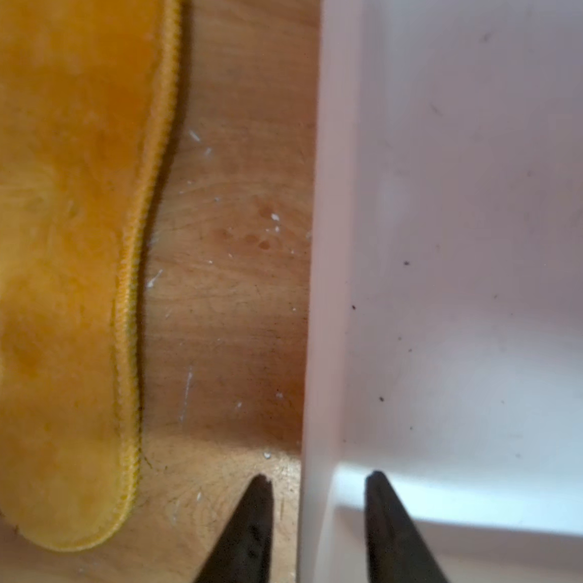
How far do I shift left or right to line up with the yellow insole?
[1] 0.093 m right
[2] 0.093 m left
Answer: 2
How far must the jaws travel forward to reach the level of the yellow insole?
[1] 0.167 m
[2] 0.082 m
[3] 0.019 m
[4] 0.040 m
Answer: 2
